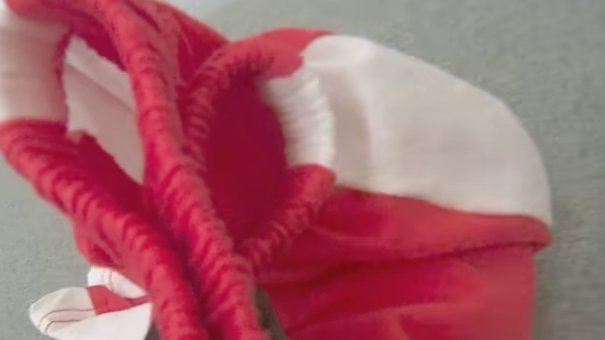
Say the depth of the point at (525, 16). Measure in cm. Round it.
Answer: Maybe 23 cm.
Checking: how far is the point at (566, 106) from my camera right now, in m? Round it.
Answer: It's roughly 0.19 m from the lens.
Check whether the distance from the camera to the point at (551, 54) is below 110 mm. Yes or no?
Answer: No
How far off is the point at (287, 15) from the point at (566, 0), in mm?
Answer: Somewhere around 144 mm.
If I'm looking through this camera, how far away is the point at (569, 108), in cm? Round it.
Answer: Around 19 cm.
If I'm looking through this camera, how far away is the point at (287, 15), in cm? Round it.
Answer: Approximately 32 cm.
